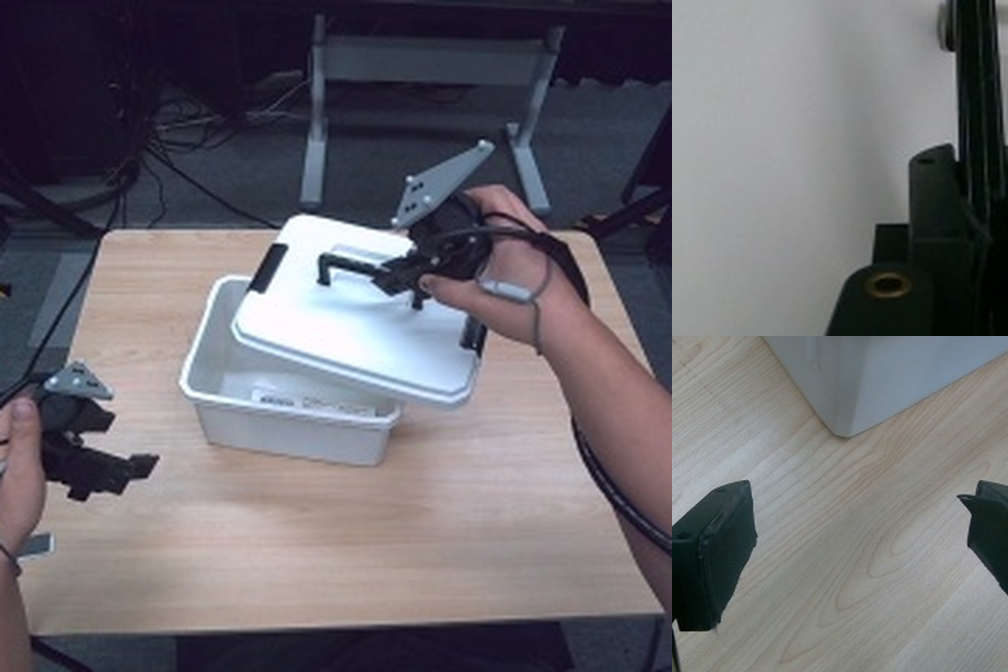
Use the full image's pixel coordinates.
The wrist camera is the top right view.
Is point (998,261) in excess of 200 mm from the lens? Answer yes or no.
No
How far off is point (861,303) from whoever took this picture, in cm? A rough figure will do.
7 cm
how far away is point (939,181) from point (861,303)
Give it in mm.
32 mm
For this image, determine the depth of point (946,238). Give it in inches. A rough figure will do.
3 in
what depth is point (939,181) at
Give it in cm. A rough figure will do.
9 cm
